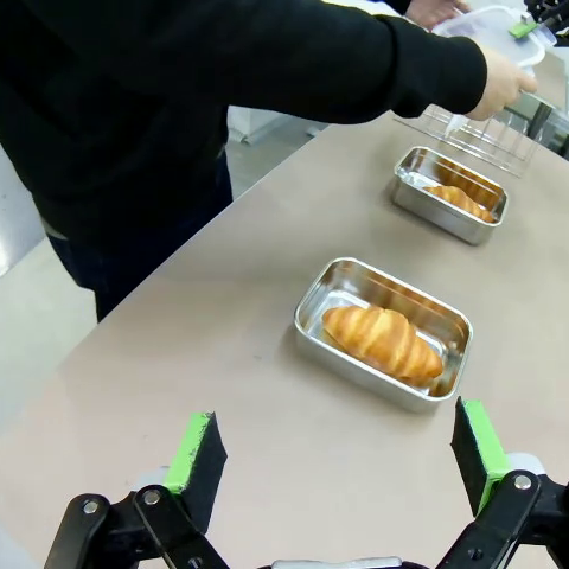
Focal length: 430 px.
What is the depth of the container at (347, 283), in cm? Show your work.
Physical size ~ 12.7 cm
Edges: (358, 384), (409, 285)
Apparent size = sqrt((409 - 358)**2 + (384 - 285)**2) = 111 px
Depth = focal length * physical size / apparent size = 430 * 12.7 / 111 = 49.2 cm
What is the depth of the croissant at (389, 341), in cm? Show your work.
Physical size ~ 14.5 cm
Edges: (328, 309), (442, 369)
Apparent size = sqrt((442 - 328)**2 + (369 - 309)**2) = 129 px
Depth = focal length * physical size / apparent size = 430 * 14.5 / 129 = 48.3 cm
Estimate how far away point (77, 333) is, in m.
1.337
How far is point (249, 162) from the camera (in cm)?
215.9
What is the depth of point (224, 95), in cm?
32.7
